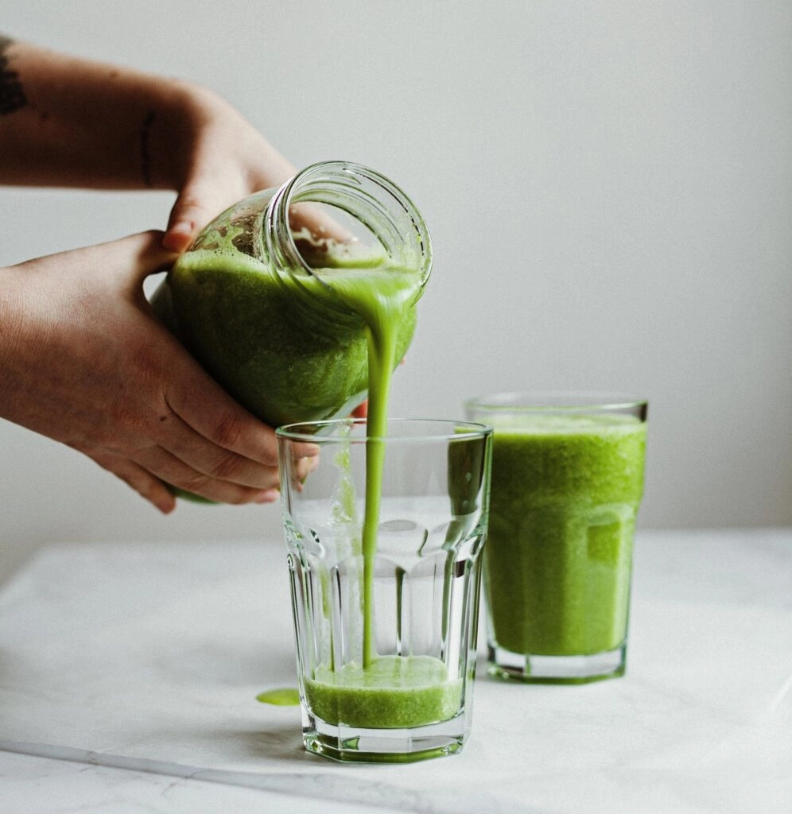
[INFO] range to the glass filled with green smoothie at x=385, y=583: 0.644 meters
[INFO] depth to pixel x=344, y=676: 0.640 meters
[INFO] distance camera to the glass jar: 0.642 meters
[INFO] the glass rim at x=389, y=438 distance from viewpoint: 0.622 meters
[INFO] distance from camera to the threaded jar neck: 0.699 meters
